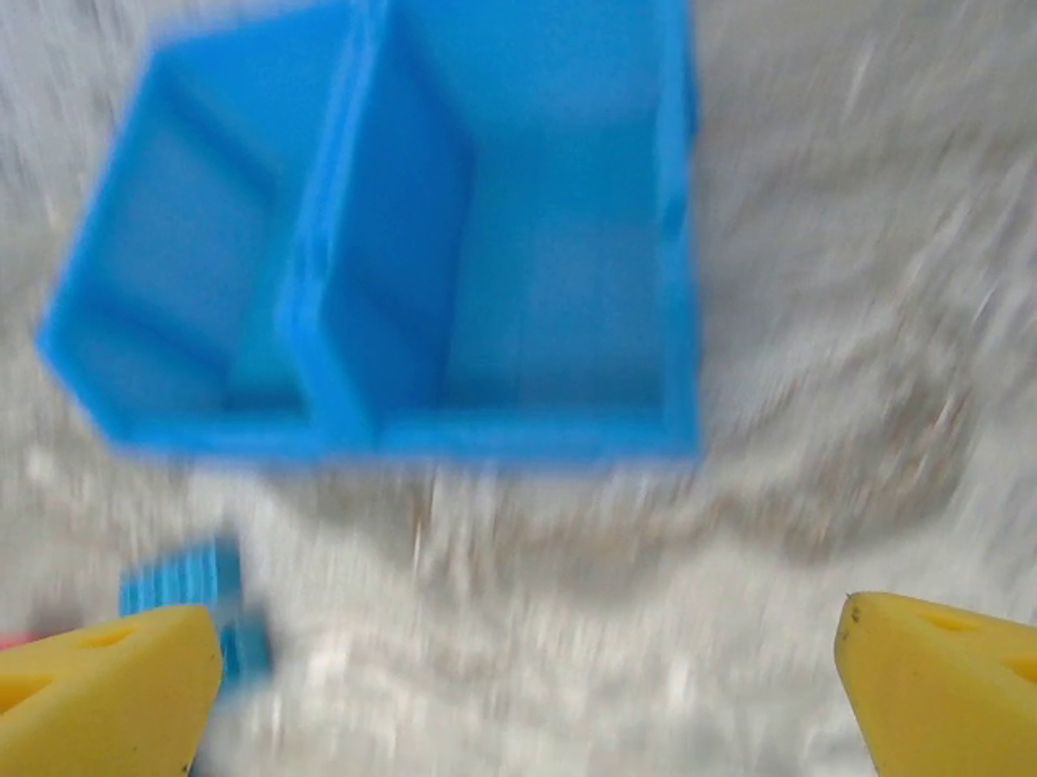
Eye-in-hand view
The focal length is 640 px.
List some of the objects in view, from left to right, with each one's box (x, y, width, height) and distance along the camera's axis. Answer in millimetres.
1. blue plastic bin: [41, 0, 659, 465]; 293 mm
2. blue toy block: [118, 536, 125, 81]; 332 mm
3. blue toy block: [219, 614, 53, 82]; 309 mm

